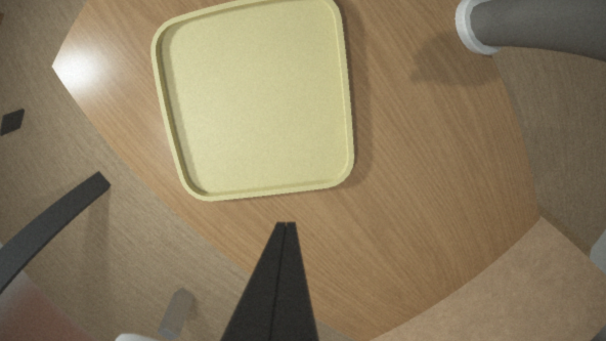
Q: Please tell me the depth of the tray near (256, 95) as seen from the camera. (in cm) Answer in a sentence.
A: The tray near (256, 95) is at a depth of 30.8 cm.
Q: Looking at this photo, what's the depth of pixel (496, 250) in cm? Answer in a sentence.
A: The distance between the camera and pixel (496, 250) comes out to 43.9 cm.
Q: What distance is pixel (182, 309) from the camera at in cm? Answer in a sentence.
A: The z-distance from the camera to pixel (182, 309) is 157.6 cm.
Q: Estimate the camera's range to pixel (208, 40). (in cm) Answer in a sentence.
A: From where the picture was taken, pixel (208, 40) is about 27.7 cm away.
